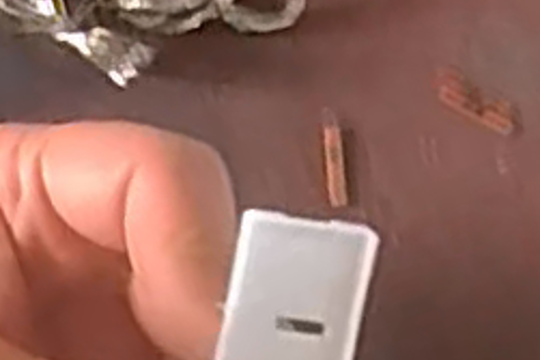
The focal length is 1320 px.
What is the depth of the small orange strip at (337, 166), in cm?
36.5
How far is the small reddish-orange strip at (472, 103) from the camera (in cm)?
36.7
